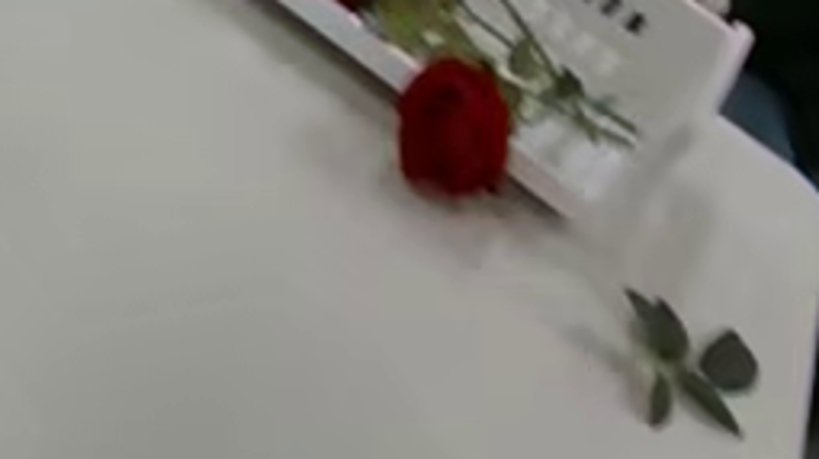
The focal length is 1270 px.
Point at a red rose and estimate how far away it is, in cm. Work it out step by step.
Pixel: (454, 129)
Opposite edges: (454, 62), (454, 197)
Apparent span = 197 - 62 = 135 px
Actual span ~ 8.7 cm
Distance from the camera = focal length * actual span / apparent span = 1270 * 8.7 / 135 = 81.8 cm
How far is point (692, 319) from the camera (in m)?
0.89
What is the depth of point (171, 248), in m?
0.66
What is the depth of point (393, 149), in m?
0.85
